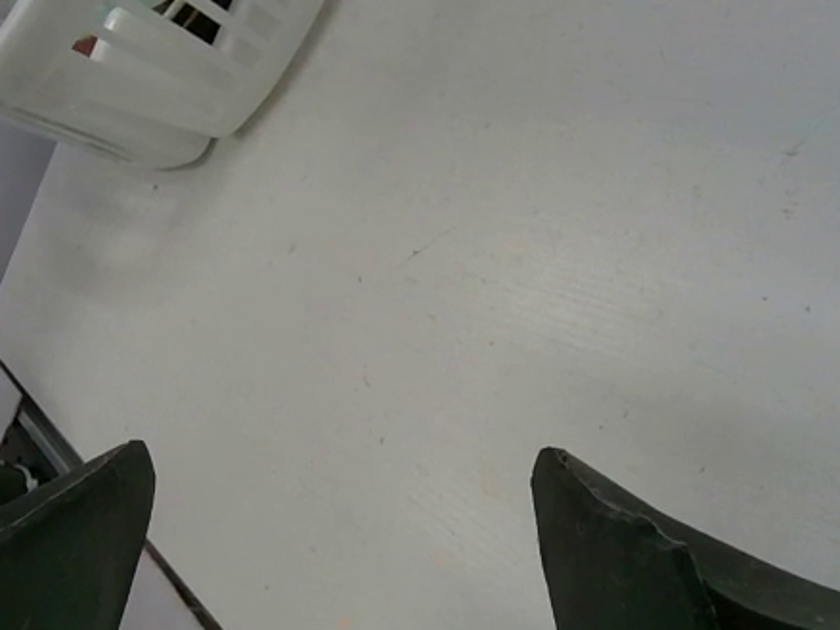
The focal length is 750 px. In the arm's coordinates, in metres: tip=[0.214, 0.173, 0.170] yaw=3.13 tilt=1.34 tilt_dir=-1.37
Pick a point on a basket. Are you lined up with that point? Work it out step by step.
Basket: at (111, 71)
Going straight down, the gripper lands at: (661, 547)
Gap right in the image ≈ -0.237 m
Gap up in the image ≈ 0.278 m
Image right, in the arm's axes = (cos(yaw), sin(yaw)) = (cos(3.13), sin(3.13)) = (-1.000, 0.012)
Image up, in the arm's axes = (-sin(yaw), cos(yaw)) = (-0.012, -1.000)
Move = gap right × image right + gap up × image up = -0.237 × (-1.000, 0.012) + 0.278 × (-0.012, -1.000) = (0.234, -0.281) m
Goal = tip + move = (0.214, 0.173) + (0.234, -0.281) = (0.448, -0.108) m
Distance to move = √(0.234² + (-0.281)²) = 0.366 m
Lined up (within 0.02 m)? 0.366 ≥ 0.02, so no
